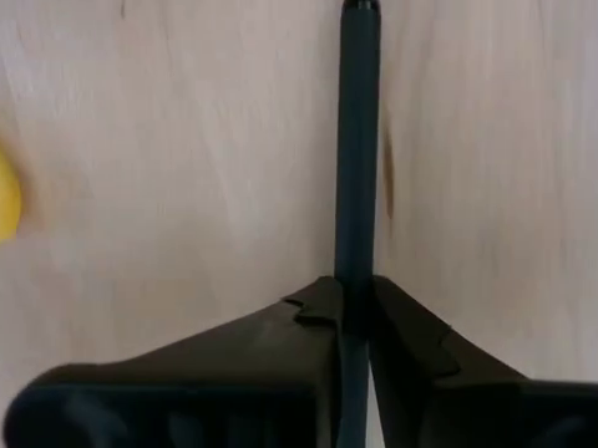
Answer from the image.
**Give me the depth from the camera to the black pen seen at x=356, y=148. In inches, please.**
Maybe 3.7 in.

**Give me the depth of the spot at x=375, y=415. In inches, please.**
Maybe 4.3 in.

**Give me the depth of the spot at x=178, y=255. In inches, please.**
Maybe 4.3 in.

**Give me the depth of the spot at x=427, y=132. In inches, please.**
Maybe 3.9 in.

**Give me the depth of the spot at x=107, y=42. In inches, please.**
Maybe 4.0 in.

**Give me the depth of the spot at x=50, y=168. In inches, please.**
Maybe 4.2 in.

